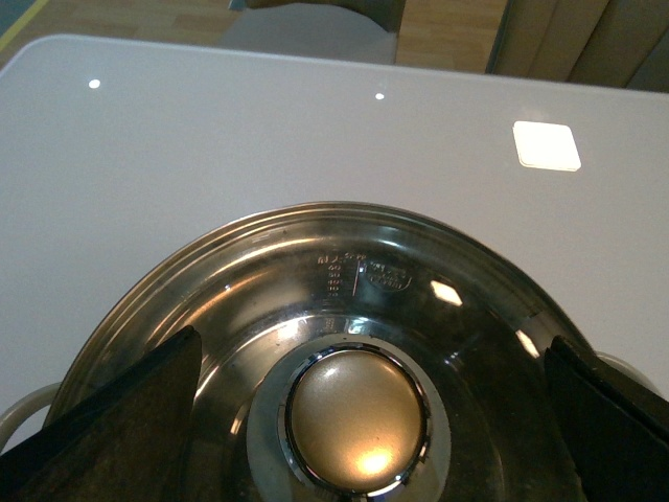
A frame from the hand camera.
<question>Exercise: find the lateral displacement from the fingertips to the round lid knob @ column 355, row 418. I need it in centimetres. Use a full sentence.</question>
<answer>Measured sideways from the fingers, the position of the round lid knob @ column 355, row 418 is 0.3cm to the left.</answer>
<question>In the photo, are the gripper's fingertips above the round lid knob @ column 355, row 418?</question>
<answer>Yes.</answer>
